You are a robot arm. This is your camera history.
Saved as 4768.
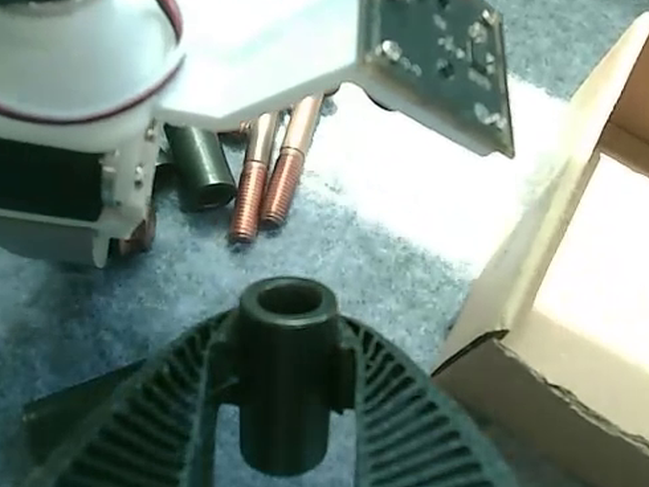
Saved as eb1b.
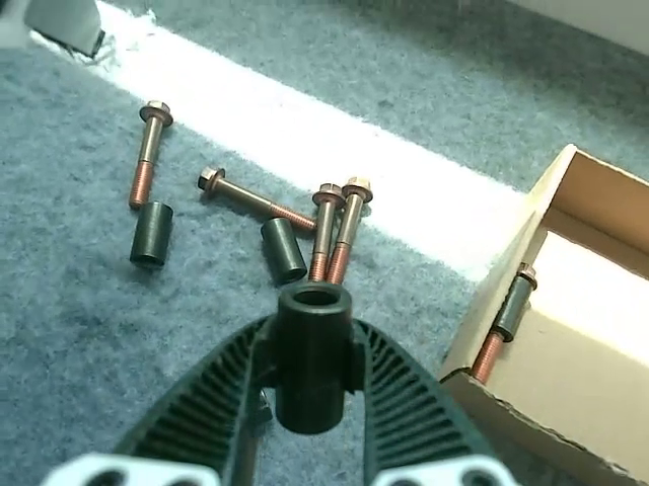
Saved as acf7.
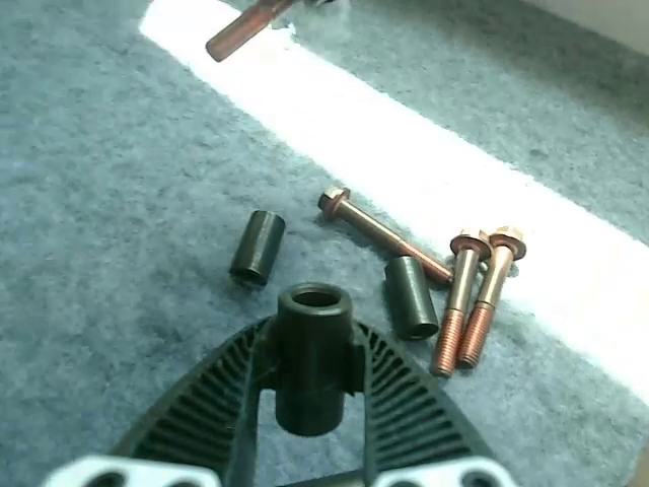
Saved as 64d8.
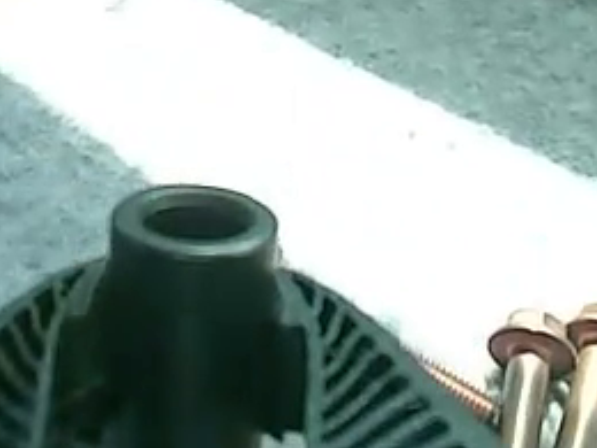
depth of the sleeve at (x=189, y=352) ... 4.5 inches.
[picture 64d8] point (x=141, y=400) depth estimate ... 4.6 inches.
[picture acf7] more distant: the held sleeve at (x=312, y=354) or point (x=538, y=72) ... Point (x=538, y=72).
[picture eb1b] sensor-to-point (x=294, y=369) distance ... 4.5 inches.
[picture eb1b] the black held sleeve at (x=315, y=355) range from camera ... 4.4 inches.
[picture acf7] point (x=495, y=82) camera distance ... 12.7 inches.
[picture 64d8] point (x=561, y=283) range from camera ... 11.2 inches.
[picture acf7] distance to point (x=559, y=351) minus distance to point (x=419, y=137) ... -3.0 inches.
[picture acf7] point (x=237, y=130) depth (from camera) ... 10.7 inches.
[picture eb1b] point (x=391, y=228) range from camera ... 11.1 inches.
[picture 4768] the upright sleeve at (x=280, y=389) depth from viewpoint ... 4.4 inches.
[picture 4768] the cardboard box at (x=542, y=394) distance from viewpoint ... 6.0 inches.
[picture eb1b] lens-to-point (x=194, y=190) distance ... 11.1 inches.
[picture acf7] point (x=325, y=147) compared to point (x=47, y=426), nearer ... Point (x=47, y=426).
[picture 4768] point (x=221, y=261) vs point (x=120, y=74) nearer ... Point (x=120, y=74).
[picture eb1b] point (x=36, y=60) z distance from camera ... 12.6 inches.
